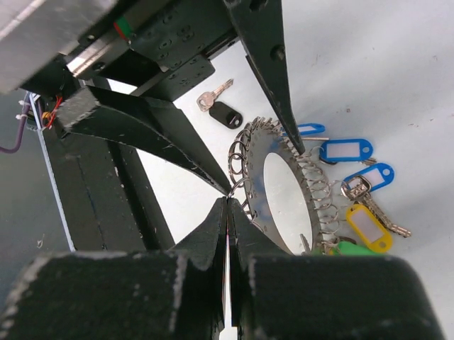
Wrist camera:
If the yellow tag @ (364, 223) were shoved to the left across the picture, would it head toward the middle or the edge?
the middle
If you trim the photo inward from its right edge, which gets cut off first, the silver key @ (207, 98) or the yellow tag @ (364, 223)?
the yellow tag
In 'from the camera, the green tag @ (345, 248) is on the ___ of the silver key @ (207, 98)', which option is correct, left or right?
right
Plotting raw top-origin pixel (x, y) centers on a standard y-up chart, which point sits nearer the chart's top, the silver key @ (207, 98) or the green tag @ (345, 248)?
the green tag
